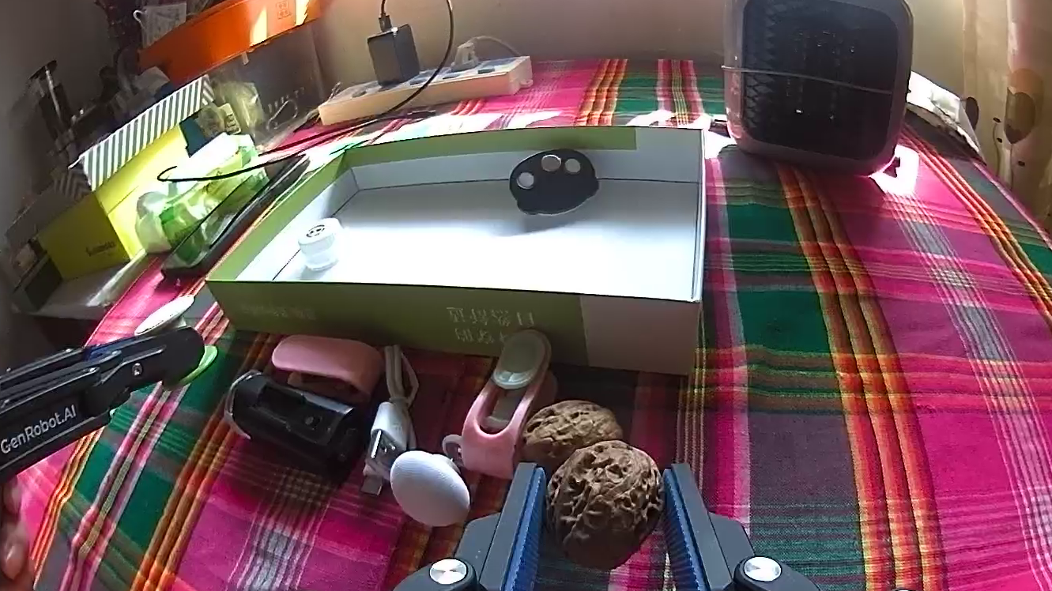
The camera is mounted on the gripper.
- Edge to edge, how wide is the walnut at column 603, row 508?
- 2.6 cm
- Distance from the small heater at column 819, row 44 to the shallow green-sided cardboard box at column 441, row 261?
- 24.3 cm
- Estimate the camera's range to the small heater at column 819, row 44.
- 21.5 cm
